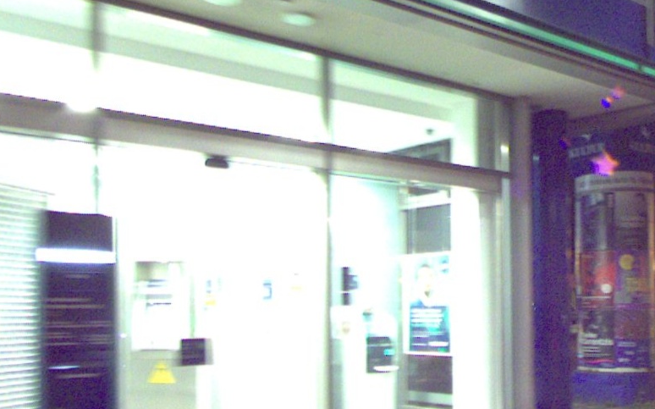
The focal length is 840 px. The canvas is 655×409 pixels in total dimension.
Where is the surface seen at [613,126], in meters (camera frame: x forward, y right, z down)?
(10.05, 3.47, -0.90)

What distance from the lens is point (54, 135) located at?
5.96 m

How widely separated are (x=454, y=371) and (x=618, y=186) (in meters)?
5.42

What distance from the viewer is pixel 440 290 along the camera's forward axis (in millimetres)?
10360

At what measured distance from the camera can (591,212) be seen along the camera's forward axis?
12.6m

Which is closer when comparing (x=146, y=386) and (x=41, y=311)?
(x=41, y=311)

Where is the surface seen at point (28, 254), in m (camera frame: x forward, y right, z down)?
(5.60, -1.93, 0.32)

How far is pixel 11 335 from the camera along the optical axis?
215 inches

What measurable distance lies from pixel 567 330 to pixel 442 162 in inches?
97.0

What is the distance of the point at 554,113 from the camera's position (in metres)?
9.18

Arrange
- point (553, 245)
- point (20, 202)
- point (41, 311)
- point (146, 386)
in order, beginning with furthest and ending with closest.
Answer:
1. point (146, 386)
2. point (553, 245)
3. point (20, 202)
4. point (41, 311)

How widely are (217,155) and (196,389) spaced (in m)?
3.77

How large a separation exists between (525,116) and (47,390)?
547 centimetres

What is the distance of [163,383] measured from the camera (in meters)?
9.61

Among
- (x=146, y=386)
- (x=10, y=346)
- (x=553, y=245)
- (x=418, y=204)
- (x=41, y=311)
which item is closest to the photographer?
(x=41, y=311)

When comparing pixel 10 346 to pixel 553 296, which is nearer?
pixel 10 346

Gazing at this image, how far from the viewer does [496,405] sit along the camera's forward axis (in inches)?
332

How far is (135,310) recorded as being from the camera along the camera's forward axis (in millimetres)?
9735

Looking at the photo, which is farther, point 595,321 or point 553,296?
point 595,321

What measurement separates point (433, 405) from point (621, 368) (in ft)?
9.29

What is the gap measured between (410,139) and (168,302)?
3407 mm

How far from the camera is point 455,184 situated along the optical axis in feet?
28.1

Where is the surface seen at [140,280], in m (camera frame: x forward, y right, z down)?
(9.93, -2.16, 0.87)
